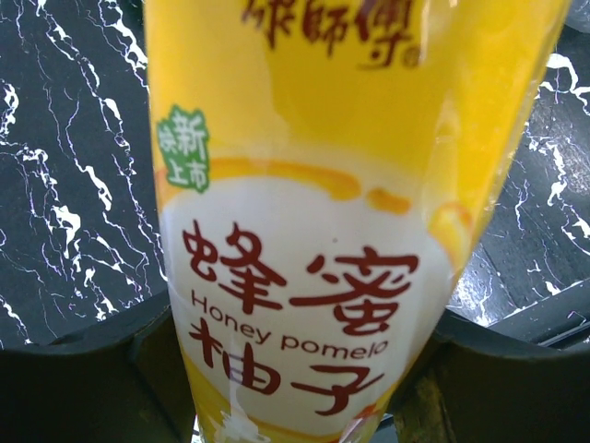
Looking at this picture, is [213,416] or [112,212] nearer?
[213,416]

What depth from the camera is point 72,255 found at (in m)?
0.387

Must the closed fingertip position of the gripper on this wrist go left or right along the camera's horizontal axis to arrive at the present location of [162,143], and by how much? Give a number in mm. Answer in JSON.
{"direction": "left", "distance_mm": 19}

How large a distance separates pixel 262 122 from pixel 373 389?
5.5cm

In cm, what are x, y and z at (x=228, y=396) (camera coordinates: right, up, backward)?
(-1.4, -3.6, -7.5)

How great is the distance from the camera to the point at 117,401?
0.066 metres

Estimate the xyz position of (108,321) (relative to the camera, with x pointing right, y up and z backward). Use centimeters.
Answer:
(-4.5, -2.3, -8.5)

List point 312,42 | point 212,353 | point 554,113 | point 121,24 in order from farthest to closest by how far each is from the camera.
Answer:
point 121,24 > point 554,113 > point 212,353 > point 312,42

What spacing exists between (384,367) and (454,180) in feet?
0.125

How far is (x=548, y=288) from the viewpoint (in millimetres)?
305

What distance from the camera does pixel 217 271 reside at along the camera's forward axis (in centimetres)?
5.9

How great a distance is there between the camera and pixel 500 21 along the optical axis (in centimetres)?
4.2

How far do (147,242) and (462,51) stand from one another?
372 mm

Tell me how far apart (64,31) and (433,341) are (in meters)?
0.464

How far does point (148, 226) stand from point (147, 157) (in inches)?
2.78

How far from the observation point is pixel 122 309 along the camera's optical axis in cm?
37.9

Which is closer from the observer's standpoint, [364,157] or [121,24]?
[364,157]

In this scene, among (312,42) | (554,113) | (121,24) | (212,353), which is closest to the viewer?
(312,42)

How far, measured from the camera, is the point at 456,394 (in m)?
0.069

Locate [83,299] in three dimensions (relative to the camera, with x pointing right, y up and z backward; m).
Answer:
(-0.231, -0.081, -0.387)

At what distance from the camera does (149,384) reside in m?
0.080

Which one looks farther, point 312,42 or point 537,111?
point 537,111

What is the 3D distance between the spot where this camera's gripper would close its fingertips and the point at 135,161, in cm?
28.5

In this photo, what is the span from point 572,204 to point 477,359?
31.4cm

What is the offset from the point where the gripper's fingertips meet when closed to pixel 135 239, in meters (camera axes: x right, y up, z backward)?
(-0.165, 0.004, -0.223)

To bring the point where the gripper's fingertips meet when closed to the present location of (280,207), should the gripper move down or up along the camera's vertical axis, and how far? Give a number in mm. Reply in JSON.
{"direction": "up", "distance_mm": 22}

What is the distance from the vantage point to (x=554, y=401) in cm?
4.8
